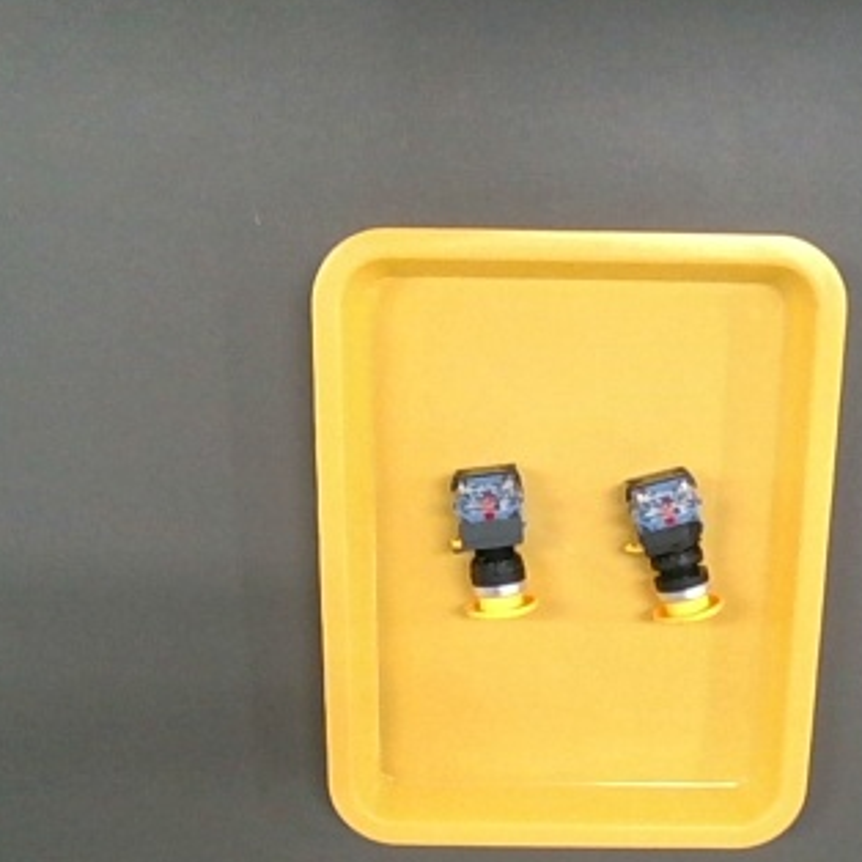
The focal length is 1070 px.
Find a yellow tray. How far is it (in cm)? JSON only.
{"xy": [591, 360], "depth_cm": 55.9}
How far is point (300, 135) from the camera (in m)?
0.536
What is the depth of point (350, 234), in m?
0.547
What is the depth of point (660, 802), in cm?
61.1
